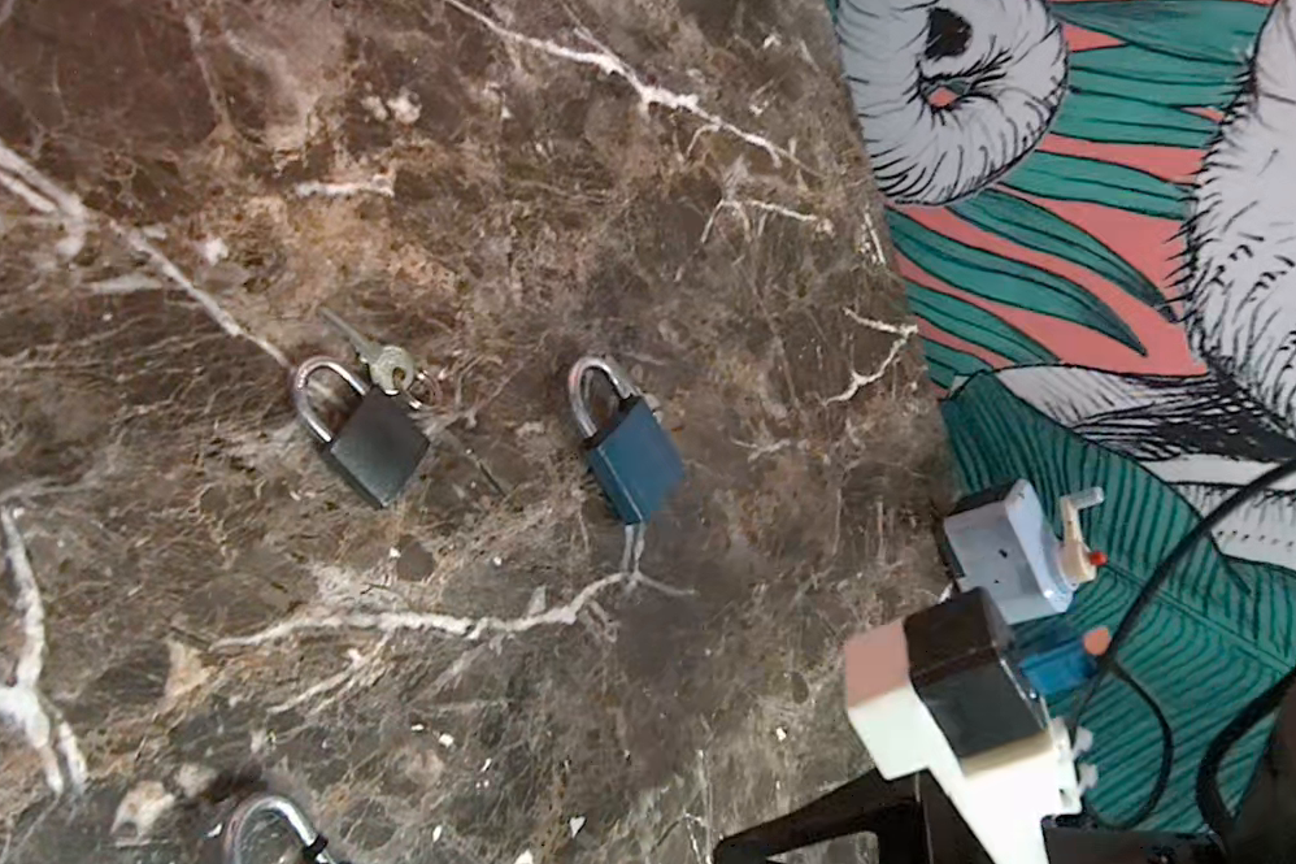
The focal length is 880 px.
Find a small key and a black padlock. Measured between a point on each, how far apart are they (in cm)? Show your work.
Small key: at (394, 367), depth ~ 32.6 cm
Black padlock: at (375, 448), depth ~ 30.2 cm
Gap in the image plane ~ 2.9 cm
Depth gap = 32.6 - 30.2 = 2.4 cm
Total distance = sqrt(gap in the image plane**2 + depth gap**2) = sqrt(2.9**2 + 2.4**2) = 3.8 cm
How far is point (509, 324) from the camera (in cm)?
37.4
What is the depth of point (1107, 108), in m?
0.648
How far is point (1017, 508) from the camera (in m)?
0.607
